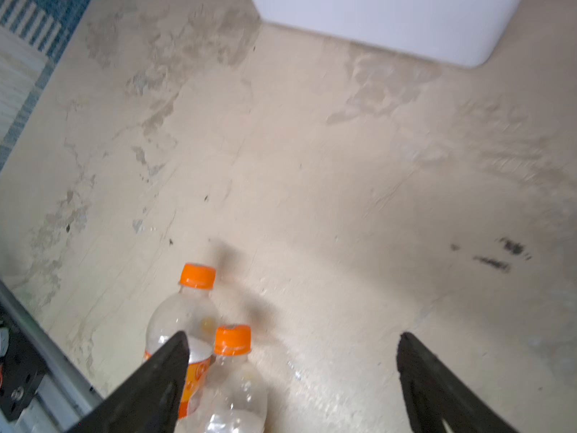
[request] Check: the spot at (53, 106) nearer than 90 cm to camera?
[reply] yes
